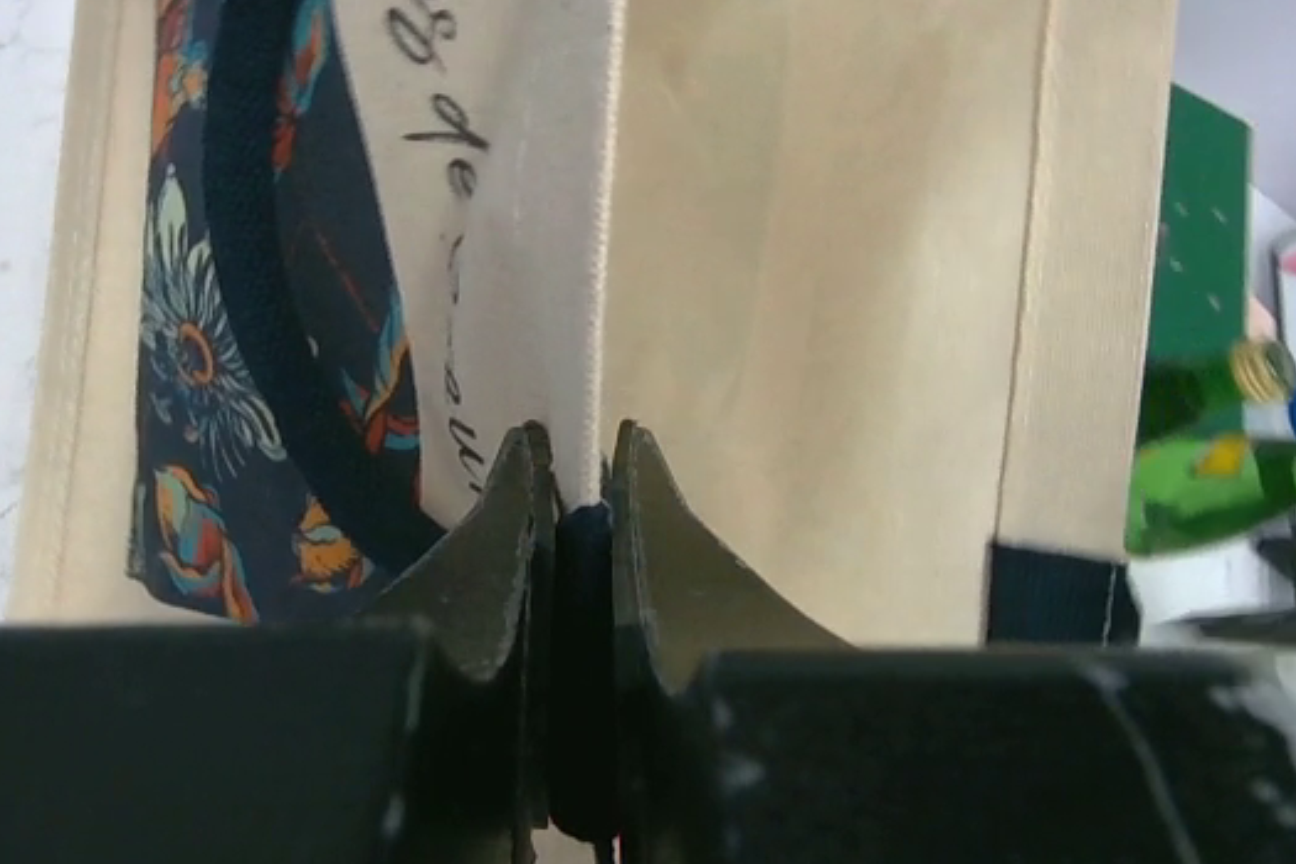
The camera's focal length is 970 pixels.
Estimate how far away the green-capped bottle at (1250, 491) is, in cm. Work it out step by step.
Real size ≈ 5.1 cm
Edges: (1248, 436), (1253, 530)
Size in pixels = √((1253 - 1248)² + (530 - 436)²) = 94 px
Depth = focal length × real size / size in pixels = 970 × 5.1 / 94 = 52.6 cm
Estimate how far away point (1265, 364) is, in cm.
41.8
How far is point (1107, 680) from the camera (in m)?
0.033
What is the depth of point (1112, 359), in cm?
22.6
